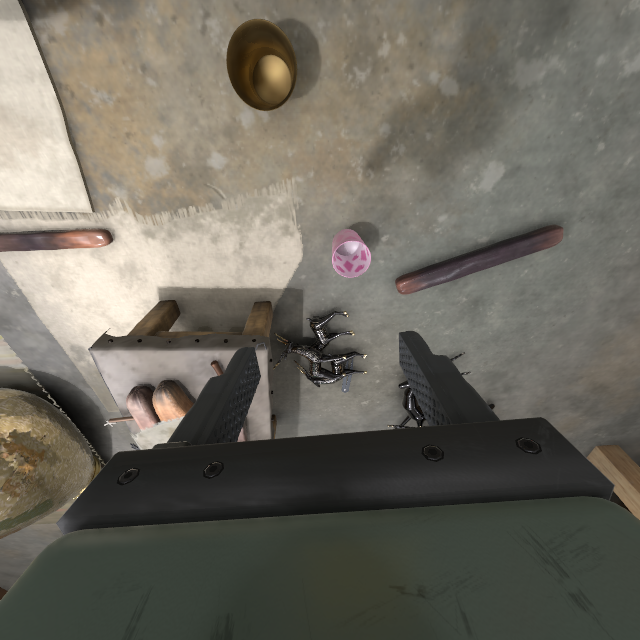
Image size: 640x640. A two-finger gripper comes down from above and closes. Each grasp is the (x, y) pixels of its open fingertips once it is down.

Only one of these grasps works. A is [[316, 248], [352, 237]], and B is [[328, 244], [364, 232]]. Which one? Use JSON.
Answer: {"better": "B", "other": "finger_hits_object"}

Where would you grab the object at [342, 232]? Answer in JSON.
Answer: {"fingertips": [[326, 251], [364, 225]]}

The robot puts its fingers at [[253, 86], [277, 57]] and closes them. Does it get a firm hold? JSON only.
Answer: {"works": false, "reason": "misses"}

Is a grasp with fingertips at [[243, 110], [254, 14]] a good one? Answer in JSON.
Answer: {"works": true}

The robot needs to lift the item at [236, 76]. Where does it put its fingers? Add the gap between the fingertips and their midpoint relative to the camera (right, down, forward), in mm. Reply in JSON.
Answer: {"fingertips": [[240, 104], [291, 36]], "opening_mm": 90, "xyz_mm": [-65, -293, 342]}

